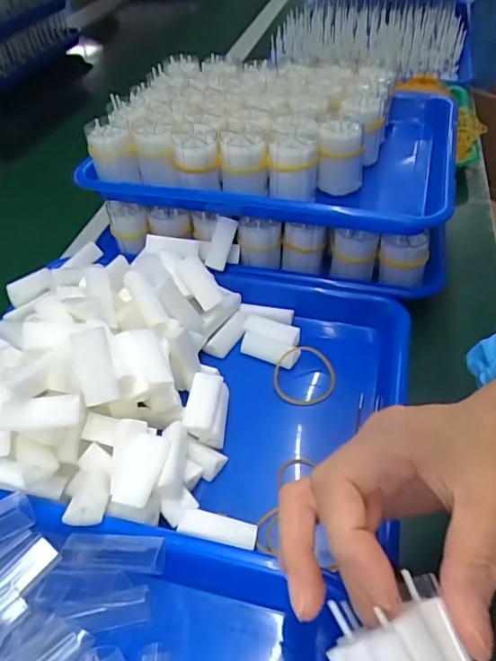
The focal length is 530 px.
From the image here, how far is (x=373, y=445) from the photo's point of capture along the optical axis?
0.715ft

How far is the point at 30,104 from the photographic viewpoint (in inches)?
38.29

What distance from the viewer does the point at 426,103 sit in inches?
21.46

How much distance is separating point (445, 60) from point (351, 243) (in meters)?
0.552

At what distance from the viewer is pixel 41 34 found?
994 millimetres

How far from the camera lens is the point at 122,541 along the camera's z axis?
0.962 ft

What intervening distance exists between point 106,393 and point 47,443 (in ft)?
0.155

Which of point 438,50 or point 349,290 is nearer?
point 349,290

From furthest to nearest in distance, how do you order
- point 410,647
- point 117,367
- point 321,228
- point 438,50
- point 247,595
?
1. point 438,50
2. point 321,228
3. point 117,367
4. point 247,595
5. point 410,647

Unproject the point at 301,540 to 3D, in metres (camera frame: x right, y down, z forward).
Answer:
(0.023, 0.090, 0.225)

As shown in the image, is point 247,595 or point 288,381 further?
point 288,381

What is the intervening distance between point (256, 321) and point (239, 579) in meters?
0.207

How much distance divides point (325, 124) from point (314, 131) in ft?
0.052

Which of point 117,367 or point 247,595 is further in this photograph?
point 117,367

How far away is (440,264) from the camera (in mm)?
448

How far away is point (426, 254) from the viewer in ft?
1.432

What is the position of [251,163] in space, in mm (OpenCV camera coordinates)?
(3, -136, 429)

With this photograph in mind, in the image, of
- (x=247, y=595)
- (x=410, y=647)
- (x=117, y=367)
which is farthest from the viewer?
(x=117, y=367)

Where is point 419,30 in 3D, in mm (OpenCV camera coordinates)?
(288, -504, 886)

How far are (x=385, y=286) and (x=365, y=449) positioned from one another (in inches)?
10.35

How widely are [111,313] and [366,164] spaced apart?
0.921 ft

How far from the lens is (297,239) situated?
46.7cm

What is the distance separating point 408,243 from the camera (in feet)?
1.410
